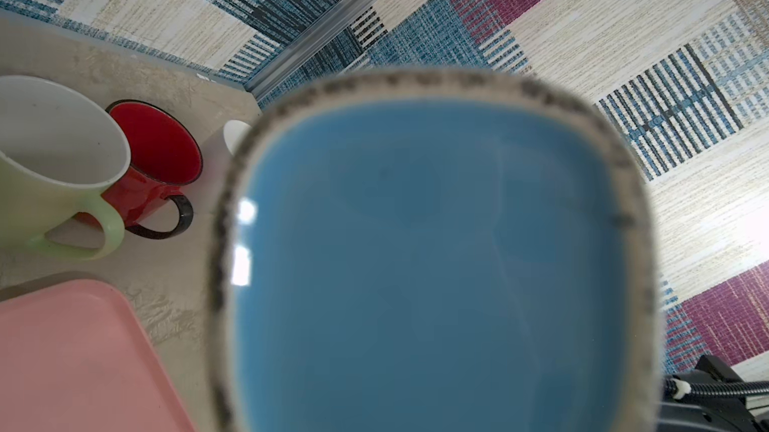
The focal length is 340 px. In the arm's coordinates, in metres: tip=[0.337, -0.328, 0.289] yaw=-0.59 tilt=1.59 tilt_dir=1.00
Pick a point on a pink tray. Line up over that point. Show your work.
Pink tray: at (66, 415)
Where the gripper would land: below the picture
Error right in the picture ~ -0.020 m
Error up in the picture ~ 0.086 m
Picture right, in the arm's axes = (cos(yaw), sin(yaw)) = (cos(-0.59), sin(-0.59)) = (0.831, -0.556)
Picture up, in the arm's axes = (-sin(yaw), cos(yaw)) = (0.556, 0.831)
Move = error right * picture right + error up * picture up = -0.020 * (0.831, -0.556) + 0.086 * (0.556, 0.831) = (0.031, 0.083) m
Target = tip + move = (0.337, -0.328) + (0.031, 0.083) = (0.368, -0.245) m
Distance to move = sqrt(0.031**2 + 0.083**2) = 0.089 m
Already lined up (within 0.02 m)? 0.089 >= 0.02, so no
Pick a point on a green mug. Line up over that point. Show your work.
Green mug: at (35, 147)
Where the gripper would land: below the picture
Error right in the picture ~ -0.169 m
Error up in the picture ~ 0.185 m
Picture right, in the arm's axes = (cos(yaw), sin(yaw)) = (cos(-0.59), sin(-0.59)) = (0.831, -0.556)
Picture up, in the arm's axes = (-sin(yaw), cos(yaw)) = (0.556, 0.831)
Move = error right * picture right + error up * picture up = -0.169 * (0.831, -0.556) + 0.185 * (0.556, 0.831) = (-0.038, 0.248) m
Target = tip + move = (0.337, -0.328) + (-0.038, 0.248) = (0.299, -0.080) m
Distance to move = sqrt((-0.038)**2 + 0.248**2) = 0.251 m
Already lined up (within 0.02 m)? 0.251 >= 0.02, so no
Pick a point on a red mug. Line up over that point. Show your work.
Red mug: at (166, 156)
Where the gripper would land: below the picture
Error right in the picture ~ -0.116 m
Error up in the picture ~ 0.272 m
Picture right, in the arm's axes = (cos(yaw), sin(yaw)) = (cos(-0.59), sin(-0.59)) = (0.831, -0.556)
Picture up, in the arm's axes = (-sin(yaw), cos(yaw)) = (0.556, 0.831)
Move = error right * picture right + error up * picture up = -0.116 * (0.831, -0.556) + 0.272 * (0.556, 0.831) = (0.055, 0.291) m
Target = tip + move = (0.337, -0.328) + (0.055, 0.291) = (0.392, -0.037) m
Distance to move = sqrt(0.055**2 + 0.291**2) = 0.296 m
Already lined up (within 0.02 m)? 0.296 >= 0.02, so no
